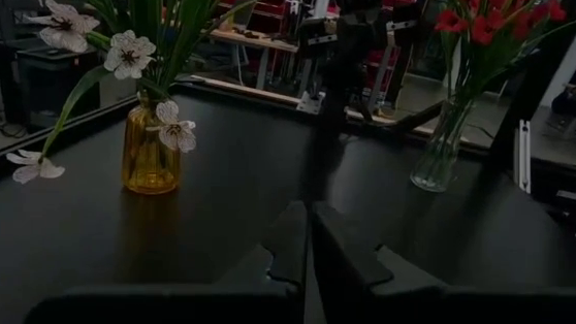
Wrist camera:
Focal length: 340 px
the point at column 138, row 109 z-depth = 13.6 inches.
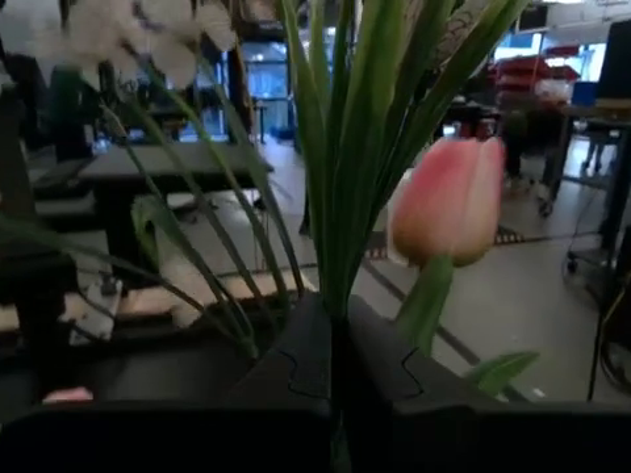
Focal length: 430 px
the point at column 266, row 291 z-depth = 27.6 inches.
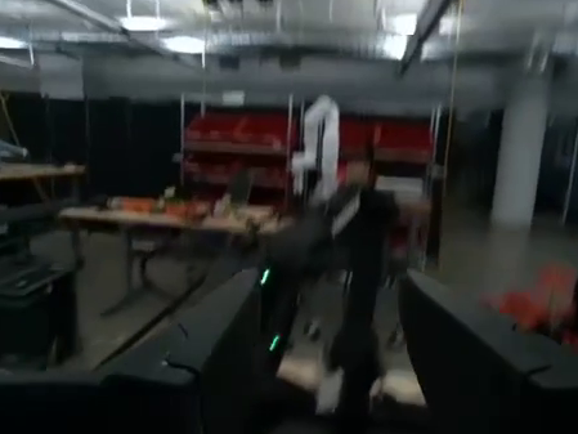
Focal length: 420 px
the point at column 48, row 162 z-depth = 159.8 inches.
